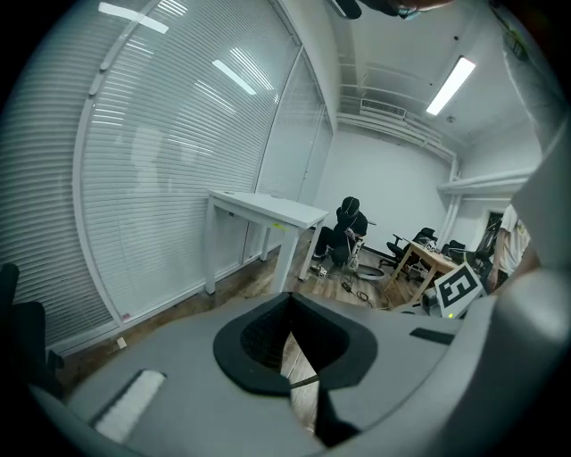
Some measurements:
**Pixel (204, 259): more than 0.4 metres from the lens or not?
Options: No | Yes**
Yes

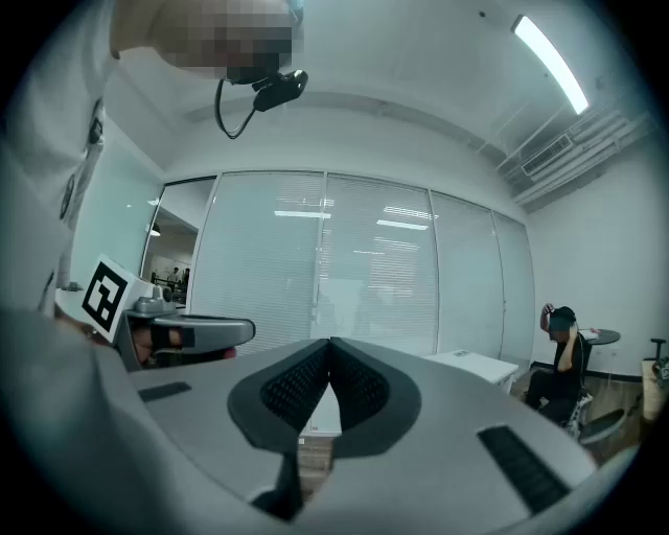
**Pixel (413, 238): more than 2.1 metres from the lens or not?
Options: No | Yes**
No

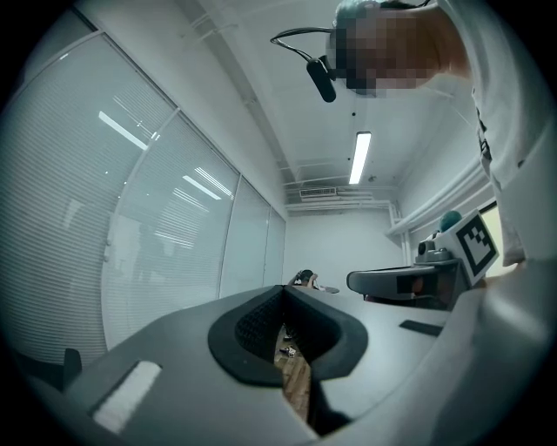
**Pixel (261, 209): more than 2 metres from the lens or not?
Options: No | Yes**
Yes

